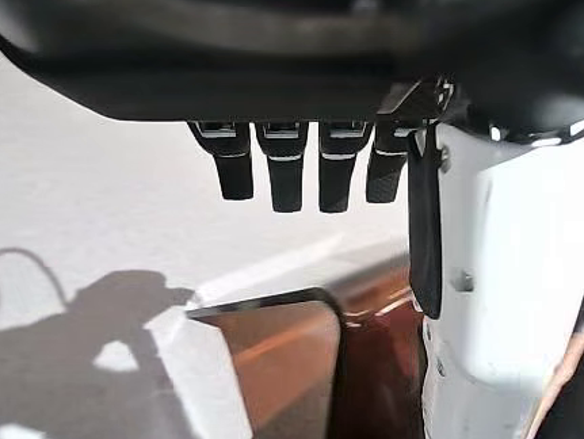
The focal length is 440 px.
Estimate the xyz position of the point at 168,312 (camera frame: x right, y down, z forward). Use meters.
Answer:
(-0.160, 0.122, 0.573)

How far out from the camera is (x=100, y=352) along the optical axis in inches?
20.54

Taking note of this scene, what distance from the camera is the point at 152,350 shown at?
551 millimetres

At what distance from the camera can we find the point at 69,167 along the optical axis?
1.832 ft

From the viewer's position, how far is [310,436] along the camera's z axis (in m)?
0.620

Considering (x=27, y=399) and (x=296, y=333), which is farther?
(x=296, y=333)

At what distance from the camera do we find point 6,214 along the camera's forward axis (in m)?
0.514

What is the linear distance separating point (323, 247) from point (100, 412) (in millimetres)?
389

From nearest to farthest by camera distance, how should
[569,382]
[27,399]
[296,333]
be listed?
[569,382] → [27,399] → [296,333]

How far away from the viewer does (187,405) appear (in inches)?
21.77

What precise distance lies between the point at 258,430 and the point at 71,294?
298mm

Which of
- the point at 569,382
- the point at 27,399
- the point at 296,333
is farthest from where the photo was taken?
the point at 296,333

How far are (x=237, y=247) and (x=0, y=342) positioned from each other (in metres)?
0.300

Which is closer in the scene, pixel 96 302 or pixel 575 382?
pixel 575 382

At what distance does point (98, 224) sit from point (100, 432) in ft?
0.803

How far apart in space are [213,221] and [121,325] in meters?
0.186

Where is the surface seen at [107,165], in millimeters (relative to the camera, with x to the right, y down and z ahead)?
(-237, -68, 582)

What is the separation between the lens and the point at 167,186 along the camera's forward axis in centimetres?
61.6

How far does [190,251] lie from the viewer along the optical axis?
60.8cm

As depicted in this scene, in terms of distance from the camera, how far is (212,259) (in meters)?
0.622

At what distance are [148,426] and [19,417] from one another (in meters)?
0.134

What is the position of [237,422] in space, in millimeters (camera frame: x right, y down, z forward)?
(-72, 271, 577)

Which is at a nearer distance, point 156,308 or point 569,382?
point 569,382
